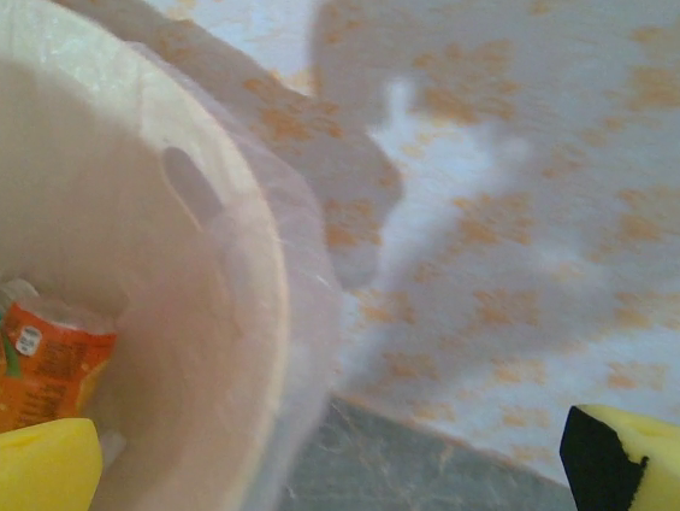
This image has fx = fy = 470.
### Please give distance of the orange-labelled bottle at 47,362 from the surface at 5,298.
8.8 cm

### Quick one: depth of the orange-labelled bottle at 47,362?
25.5 cm

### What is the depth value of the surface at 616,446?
7.7 cm

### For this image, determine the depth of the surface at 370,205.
31.1 cm

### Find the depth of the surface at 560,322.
36.8 cm

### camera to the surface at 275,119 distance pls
27.3 cm

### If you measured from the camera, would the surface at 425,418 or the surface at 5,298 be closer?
the surface at 5,298

